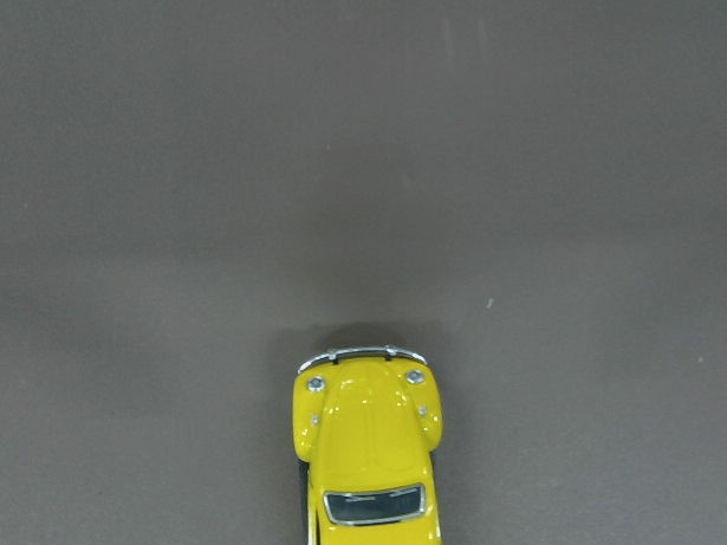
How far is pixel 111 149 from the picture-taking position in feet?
0.586

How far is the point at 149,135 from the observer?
0.588 ft

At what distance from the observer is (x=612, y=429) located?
0.659 ft

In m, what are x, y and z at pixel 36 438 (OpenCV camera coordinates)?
(-0.110, 0.056, 0.184)

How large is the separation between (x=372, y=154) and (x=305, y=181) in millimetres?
25

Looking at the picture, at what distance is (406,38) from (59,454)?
0.182 metres

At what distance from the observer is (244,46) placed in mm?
180

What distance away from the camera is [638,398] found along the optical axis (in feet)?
0.659

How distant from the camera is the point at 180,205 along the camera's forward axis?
0.597 feet

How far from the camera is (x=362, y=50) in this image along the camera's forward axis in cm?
18.3

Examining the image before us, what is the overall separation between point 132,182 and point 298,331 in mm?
73

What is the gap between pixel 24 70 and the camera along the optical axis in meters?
0.175

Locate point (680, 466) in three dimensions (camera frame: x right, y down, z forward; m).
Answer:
(0.119, 0.073, 0.204)

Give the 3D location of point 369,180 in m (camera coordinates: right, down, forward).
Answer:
(0.002, -0.031, 0.187)

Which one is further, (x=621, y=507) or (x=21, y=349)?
(x=621, y=507)

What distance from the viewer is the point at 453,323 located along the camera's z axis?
0.193m

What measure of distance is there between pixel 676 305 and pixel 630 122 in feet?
0.225

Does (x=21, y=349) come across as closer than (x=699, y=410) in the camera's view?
Yes

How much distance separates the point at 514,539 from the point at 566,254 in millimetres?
107

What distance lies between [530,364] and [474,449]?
3.7 centimetres
